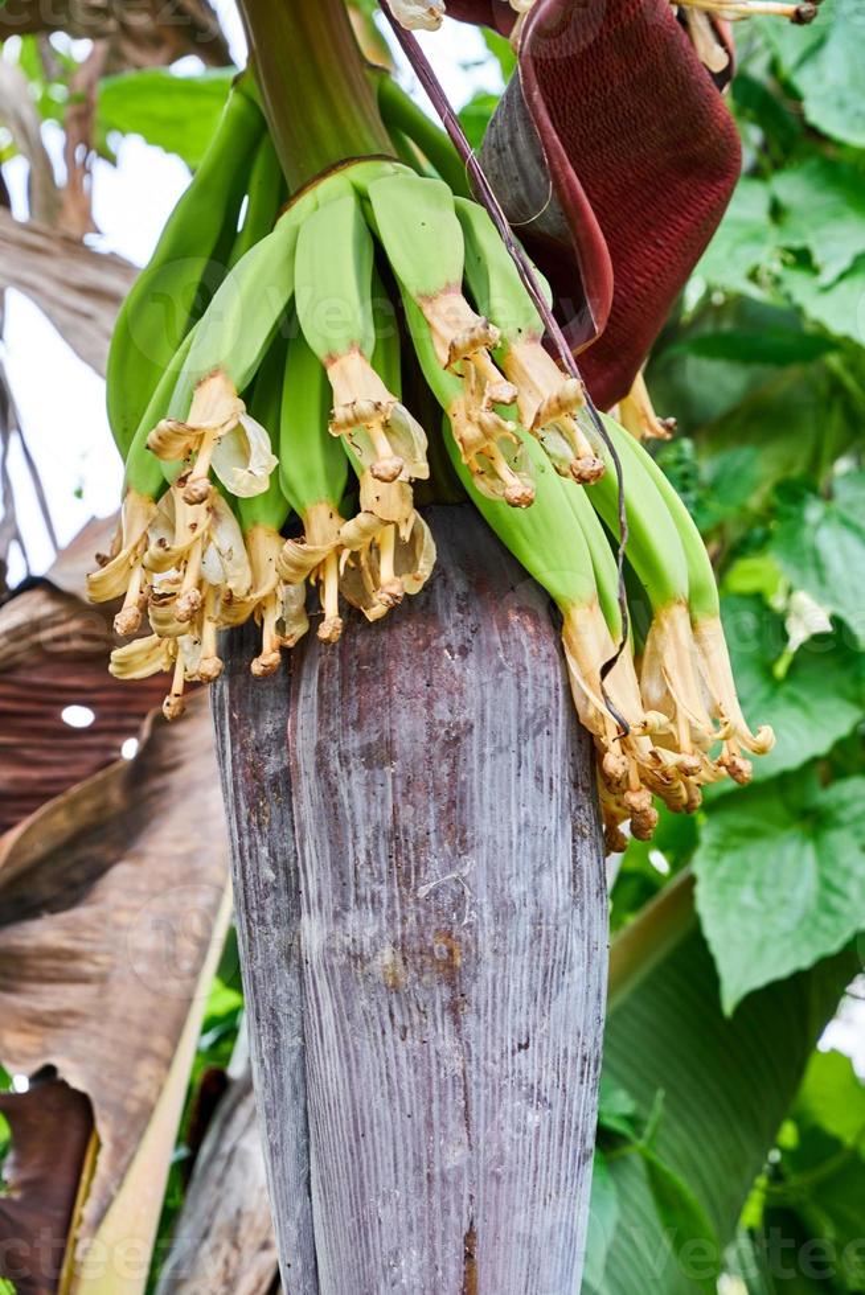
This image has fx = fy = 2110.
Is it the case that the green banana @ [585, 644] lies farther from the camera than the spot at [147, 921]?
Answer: No.
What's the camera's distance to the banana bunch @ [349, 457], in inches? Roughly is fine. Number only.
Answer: 25
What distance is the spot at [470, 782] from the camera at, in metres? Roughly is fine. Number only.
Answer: 0.61
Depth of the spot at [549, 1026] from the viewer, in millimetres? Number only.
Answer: 615
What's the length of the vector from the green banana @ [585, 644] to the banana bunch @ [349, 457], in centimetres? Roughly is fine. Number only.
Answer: 9
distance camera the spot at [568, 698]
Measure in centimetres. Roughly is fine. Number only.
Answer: 63
